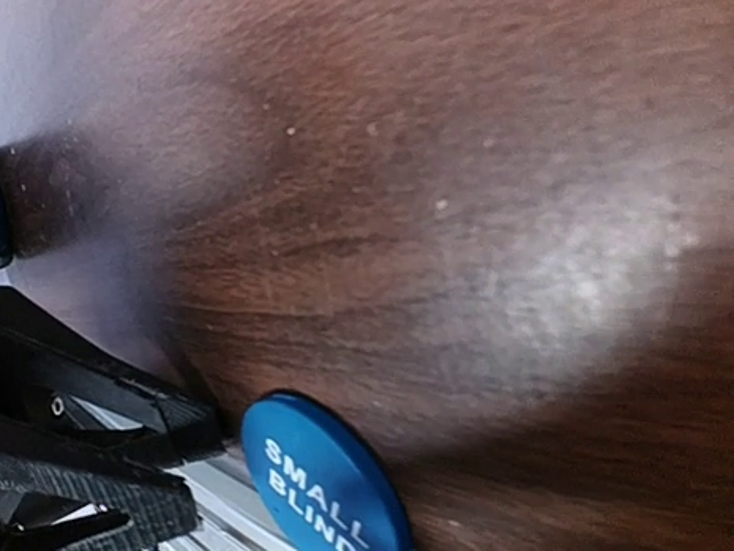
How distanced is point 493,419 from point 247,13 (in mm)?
70

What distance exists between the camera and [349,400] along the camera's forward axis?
88 millimetres

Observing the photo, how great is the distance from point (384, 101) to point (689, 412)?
0.05 meters

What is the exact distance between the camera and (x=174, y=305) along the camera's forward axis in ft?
0.42

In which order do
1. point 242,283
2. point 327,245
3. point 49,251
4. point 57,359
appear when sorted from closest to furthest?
point 327,245, point 242,283, point 57,359, point 49,251

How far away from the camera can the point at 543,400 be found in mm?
61

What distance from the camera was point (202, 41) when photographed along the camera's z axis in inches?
3.40

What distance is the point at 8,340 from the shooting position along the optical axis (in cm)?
12.0

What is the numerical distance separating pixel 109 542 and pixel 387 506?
0.07m

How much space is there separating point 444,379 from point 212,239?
0.187 feet

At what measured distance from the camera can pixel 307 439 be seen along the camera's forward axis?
96 mm

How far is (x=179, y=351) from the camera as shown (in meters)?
0.14

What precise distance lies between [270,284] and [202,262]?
24mm

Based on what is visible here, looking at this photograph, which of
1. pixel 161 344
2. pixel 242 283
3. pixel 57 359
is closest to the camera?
pixel 242 283

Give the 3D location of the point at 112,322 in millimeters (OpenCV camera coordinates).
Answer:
(-91, 16, 177)

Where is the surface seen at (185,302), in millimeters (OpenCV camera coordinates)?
(-43, 6, 123)

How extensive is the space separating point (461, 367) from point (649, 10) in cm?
4.8

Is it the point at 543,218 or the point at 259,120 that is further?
the point at 259,120

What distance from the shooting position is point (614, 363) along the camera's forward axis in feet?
0.17

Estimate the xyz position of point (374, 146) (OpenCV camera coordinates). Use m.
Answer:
(0.001, -0.017, 0.067)

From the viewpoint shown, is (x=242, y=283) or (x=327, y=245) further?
(x=242, y=283)

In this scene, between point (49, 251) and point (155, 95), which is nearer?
point (155, 95)

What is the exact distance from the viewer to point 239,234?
0.317 feet
